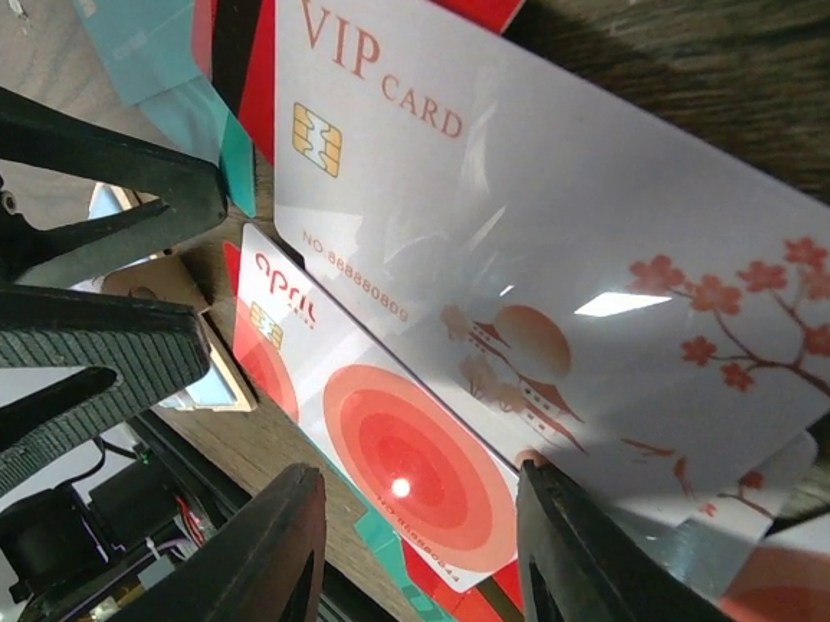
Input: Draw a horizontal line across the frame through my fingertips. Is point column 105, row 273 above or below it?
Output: Above
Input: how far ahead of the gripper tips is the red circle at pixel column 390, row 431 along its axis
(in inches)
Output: About 0.9in
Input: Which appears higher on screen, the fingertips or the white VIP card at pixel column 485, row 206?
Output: The white VIP card at pixel column 485, row 206
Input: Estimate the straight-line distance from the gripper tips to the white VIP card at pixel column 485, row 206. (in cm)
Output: About 5.1cm
